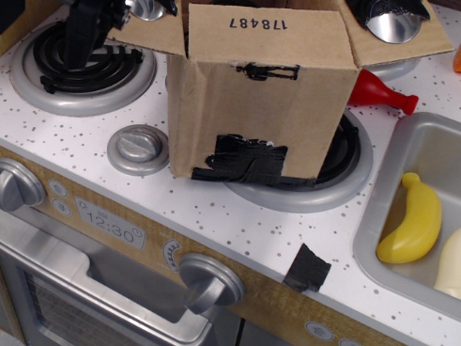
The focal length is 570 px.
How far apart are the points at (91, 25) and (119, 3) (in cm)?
1.8
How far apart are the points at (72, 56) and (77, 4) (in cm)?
3.6
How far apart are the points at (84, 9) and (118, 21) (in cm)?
1.8
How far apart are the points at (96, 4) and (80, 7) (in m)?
0.008
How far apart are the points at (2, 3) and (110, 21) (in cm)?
7.1
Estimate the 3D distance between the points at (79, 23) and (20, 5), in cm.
7.0
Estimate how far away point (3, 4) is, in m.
0.32
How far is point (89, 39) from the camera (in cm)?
29.1
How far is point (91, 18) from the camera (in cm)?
27.9
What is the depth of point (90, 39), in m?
0.29
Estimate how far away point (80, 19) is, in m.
0.28
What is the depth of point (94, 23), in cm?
28.2
